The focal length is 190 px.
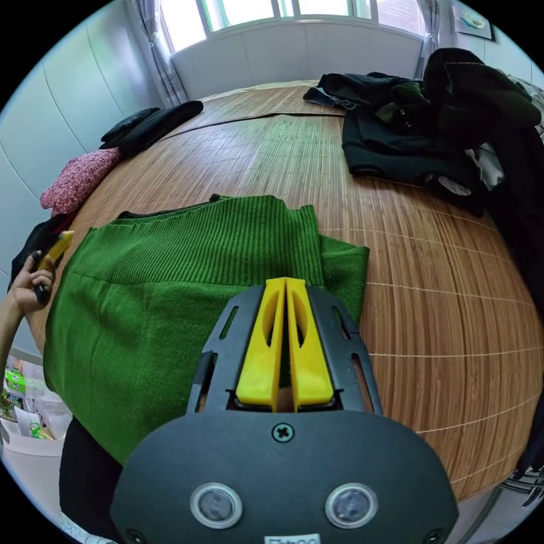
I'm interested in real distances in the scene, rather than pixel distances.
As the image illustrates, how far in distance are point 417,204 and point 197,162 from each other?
1.486 feet

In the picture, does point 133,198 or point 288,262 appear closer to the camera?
point 288,262

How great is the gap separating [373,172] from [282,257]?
225 mm

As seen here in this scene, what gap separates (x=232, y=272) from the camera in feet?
0.619

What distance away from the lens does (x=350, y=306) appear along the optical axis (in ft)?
0.528

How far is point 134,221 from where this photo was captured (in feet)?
1.025

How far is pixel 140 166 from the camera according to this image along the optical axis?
506 mm

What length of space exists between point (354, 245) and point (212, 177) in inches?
11.44

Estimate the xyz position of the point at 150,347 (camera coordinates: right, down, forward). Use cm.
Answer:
(-13.2, 7.6, 16.6)

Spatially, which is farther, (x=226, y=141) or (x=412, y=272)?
(x=226, y=141)

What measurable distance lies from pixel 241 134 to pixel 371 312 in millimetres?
522

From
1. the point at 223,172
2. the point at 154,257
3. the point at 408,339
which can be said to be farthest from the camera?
the point at 223,172

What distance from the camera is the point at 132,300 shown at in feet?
0.666

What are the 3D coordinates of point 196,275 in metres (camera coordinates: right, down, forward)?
(-0.082, 0.002, 0.194)

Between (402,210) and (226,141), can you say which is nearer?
(402,210)

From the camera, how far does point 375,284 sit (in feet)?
0.588

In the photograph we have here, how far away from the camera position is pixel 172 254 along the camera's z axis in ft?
0.729

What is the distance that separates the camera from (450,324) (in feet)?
0.455

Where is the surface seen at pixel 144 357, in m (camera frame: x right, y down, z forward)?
(-0.141, 0.087, 0.163)

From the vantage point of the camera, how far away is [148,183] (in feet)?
1.333

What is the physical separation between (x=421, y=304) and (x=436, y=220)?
153mm

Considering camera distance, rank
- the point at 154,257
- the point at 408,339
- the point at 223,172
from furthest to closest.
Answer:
the point at 223,172 → the point at 154,257 → the point at 408,339

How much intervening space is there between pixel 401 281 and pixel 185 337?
0.235 metres
